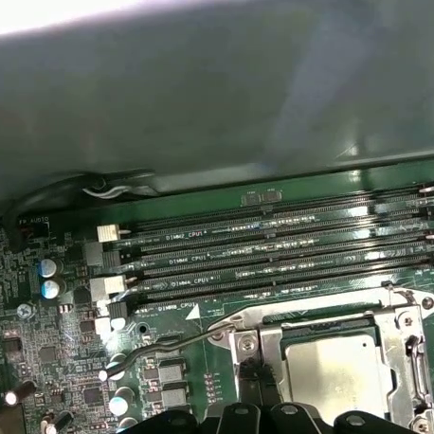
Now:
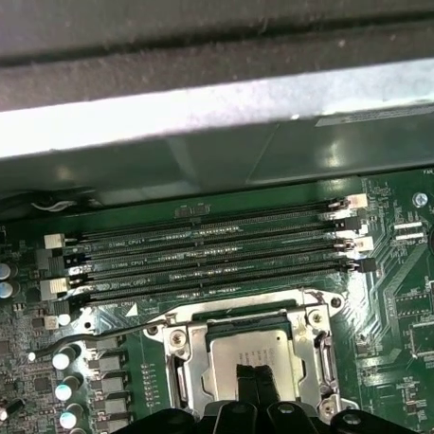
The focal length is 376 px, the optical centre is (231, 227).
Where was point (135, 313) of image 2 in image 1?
[196, 315]
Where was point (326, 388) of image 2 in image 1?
[419, 402]
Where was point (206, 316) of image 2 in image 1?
[278, 318]
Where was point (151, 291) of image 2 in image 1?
[215, 290]
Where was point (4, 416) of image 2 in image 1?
[53, 433]
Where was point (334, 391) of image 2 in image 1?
[428, 406]
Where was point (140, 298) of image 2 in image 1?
[203, 298]
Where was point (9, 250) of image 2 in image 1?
[53, 244]
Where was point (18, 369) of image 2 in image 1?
[65, 378]
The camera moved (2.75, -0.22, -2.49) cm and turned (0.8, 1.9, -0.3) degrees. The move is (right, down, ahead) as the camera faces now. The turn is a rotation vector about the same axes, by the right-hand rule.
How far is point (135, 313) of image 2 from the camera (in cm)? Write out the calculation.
Same point in image 1: (196, 315)
Lens distortion: small
Without the rotation = (196, 315) rotated by (-0.8, -1.9, 0.3) degrees = (183, 321)
Disparity in x = 183 - 135 = 48 px
Pixels from centre = 183 - 231 = -48 px
Depth = (focal length × move right - pixels from centre × move ahead) / disparity = (376 × 2.75 - (-48) × (-2.49)) / 48 = (1034 - 119.52) / 48 = 914.48 / 48 = 19.1 cm
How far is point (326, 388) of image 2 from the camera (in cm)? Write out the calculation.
Same point in image 1: (419, 402)
Lens distortion: small
Without the rotation = (419, 402) rotated by (-0.8, -1.9, 0.3) degrees = (404, 407)
Disparity in x = 404 - 326 = 78 px
Pixels from centre = 404 - 231 = 173 px
Depth = (focal length × move right - pixels from centre × move ahead) / disparity = (376 × 2.75 - 173 × (-2.49)) / 78 = (1034 - (-430.77)) / 78 = 1464.77 / 78 = 18.8 cm
